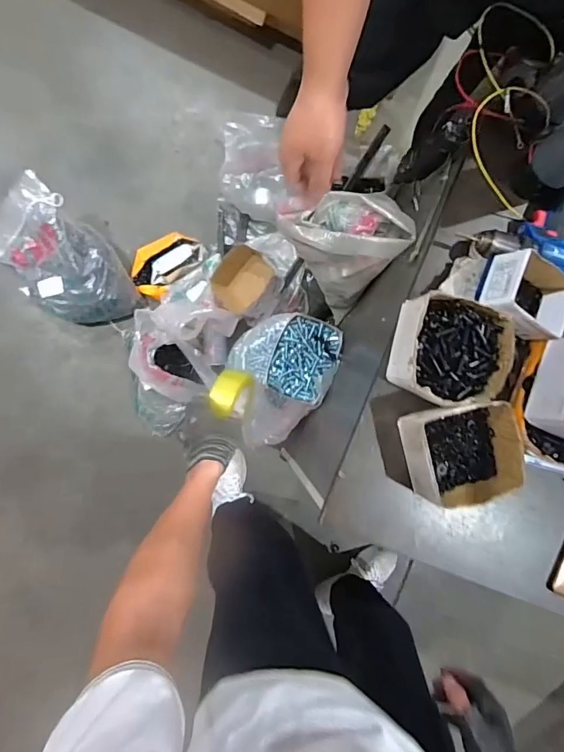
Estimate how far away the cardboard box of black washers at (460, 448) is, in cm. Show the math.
Endpoints: (403, 455), (524, 455)
Real span ≈ 17.5 cm
Apparent span = 524 − 403 = 121 px
Focal length ≈ 440 px
Depth = focal length × real span / apparent span = 440 × 17.5 / 121 = 63.6 cm
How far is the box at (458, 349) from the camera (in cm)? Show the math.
Endpoints: (390, 351), (515, 351)
Real span ≈ 18.2 cm
Apparent span = 515 − 390 = 125 px
Depth = focal length × real span / apparent span = 440 × 18.2 / 125 = 64.1 cm
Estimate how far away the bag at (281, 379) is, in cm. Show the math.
Endpoints: (279, 314), (279, 444)
Real span ≈ 29.6 cm
Apparent span = 444 − 314 = 130 px
Depth = focal length × real span / apparent span = 440 × 29.6 / 130 = 100.2 cm
